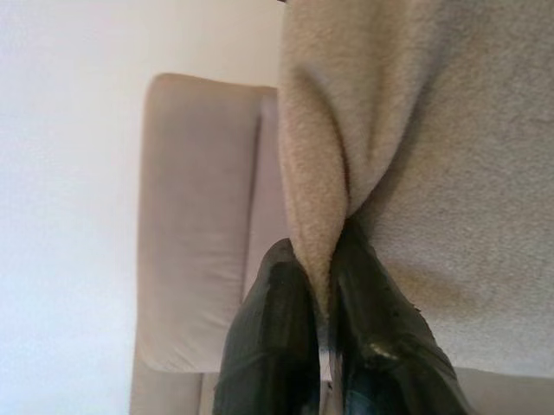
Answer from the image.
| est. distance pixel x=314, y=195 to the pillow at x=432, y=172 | 3 cm |
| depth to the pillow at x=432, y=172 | 8 cm |
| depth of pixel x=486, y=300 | 10 cm |
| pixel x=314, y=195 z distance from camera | 8 cm |
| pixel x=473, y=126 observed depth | 8 cm |
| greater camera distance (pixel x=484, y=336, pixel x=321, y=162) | Pixel x=484, y=336 |
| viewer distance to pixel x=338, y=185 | 8 cm |
